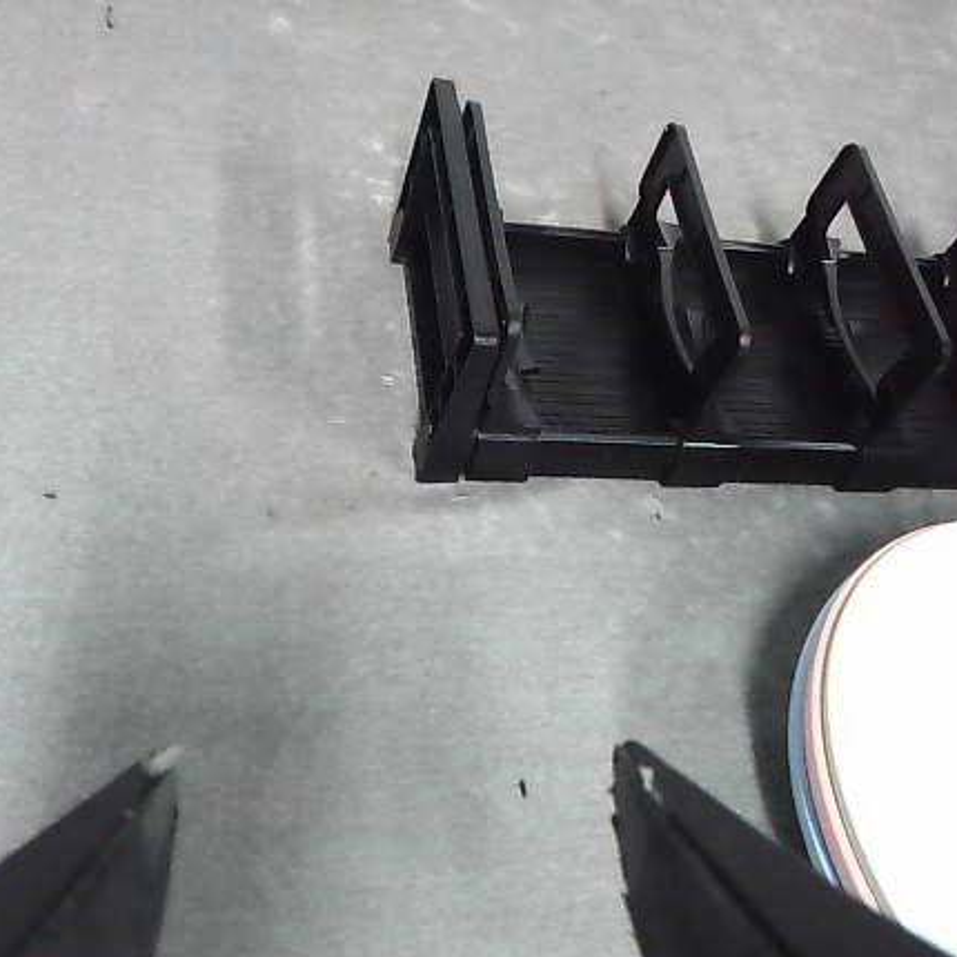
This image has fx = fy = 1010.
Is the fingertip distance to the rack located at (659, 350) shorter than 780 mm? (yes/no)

yes

